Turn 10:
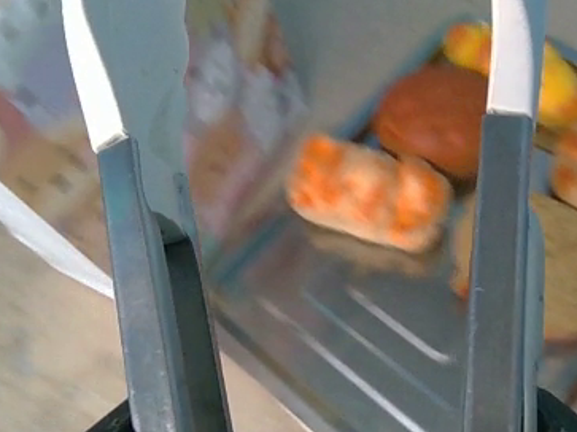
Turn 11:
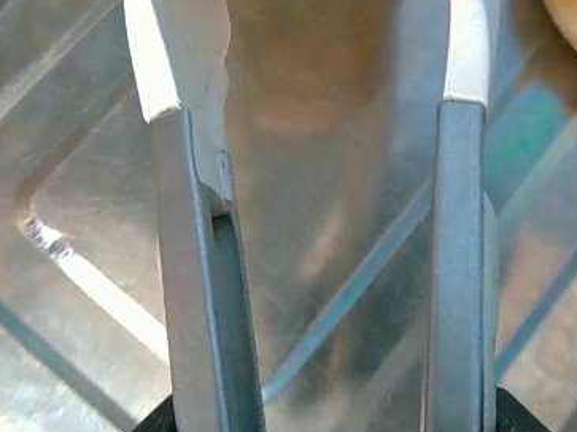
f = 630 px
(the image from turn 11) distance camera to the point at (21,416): 163 mm
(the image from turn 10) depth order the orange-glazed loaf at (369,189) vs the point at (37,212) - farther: The orange-glazed loaf at (369,189)
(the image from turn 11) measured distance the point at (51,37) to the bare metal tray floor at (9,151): 35 mm
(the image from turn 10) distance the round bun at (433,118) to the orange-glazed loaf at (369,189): 72 mm
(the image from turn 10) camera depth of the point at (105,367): 445 mm
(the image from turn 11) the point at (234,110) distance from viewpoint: 178 mm
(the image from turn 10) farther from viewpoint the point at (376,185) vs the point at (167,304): The point at (376,185)
